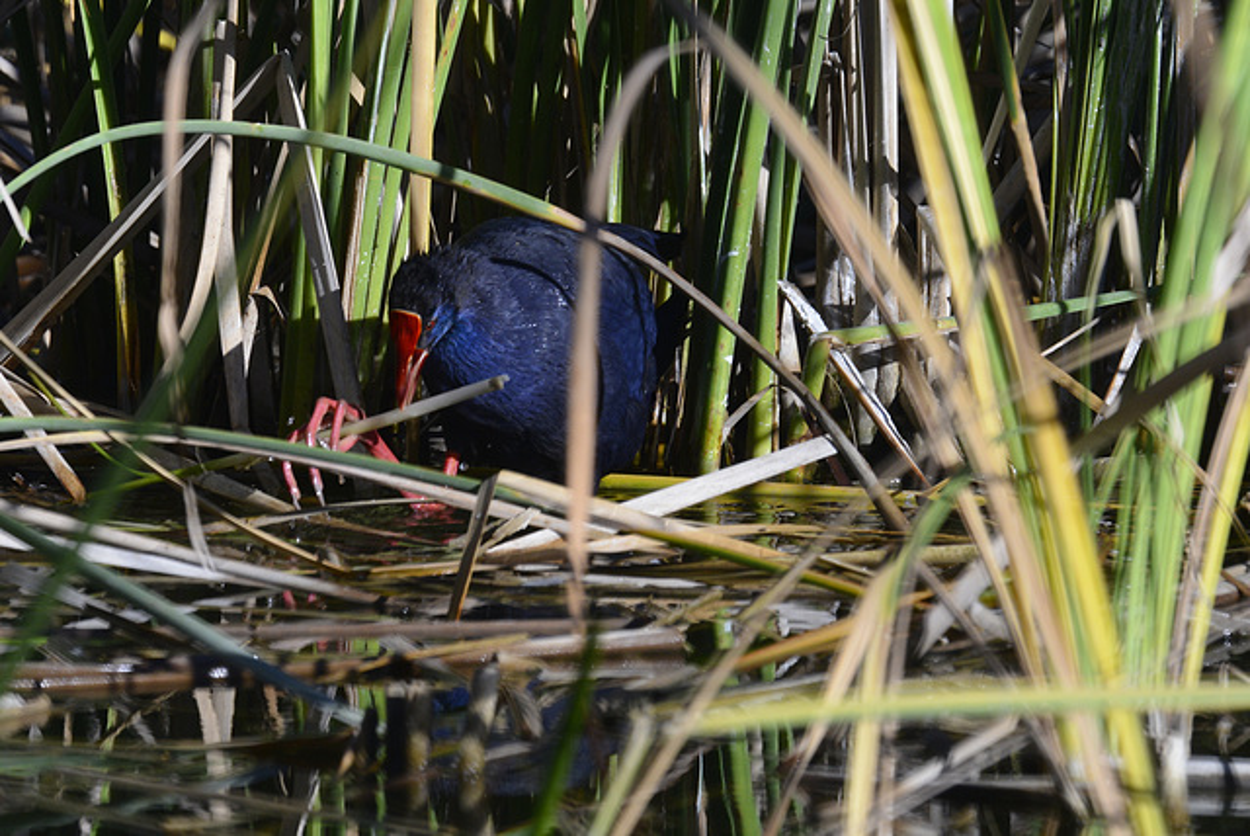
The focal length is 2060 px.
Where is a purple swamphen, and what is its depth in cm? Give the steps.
Position in the image: (528, 342)
Edges: (391, 315), (661, 370)
Apparent span = sqrt((661 - 391)^2 + (370 - 315)^2) = 276 px
True span ≈ 21.0 cm
Distance = focal length * true span / apparent span = 2060 * 21.0 / 276 = 156.7 cm
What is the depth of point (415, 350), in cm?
154.5
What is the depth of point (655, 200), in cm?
166.0
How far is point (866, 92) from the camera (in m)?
1.54
